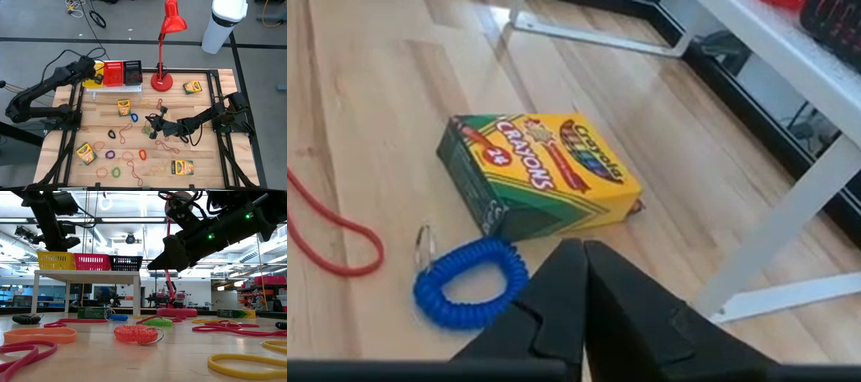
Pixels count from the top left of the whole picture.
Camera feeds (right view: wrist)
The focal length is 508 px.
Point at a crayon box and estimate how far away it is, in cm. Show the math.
Pixel: (538, 171)
Opposite edges: (451, 177), (635, 177)
Apparent size = 635 - 451 = 184 px
True size ≈ 10.8 cm
Depth = focal length · true size / apparent size = 508 · 10.8 / 184 = 29.8 cm
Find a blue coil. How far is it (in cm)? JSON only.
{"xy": [468, 284], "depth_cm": 23.3}
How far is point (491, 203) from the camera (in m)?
0.250
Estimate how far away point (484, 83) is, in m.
0.370
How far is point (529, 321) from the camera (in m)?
0.069
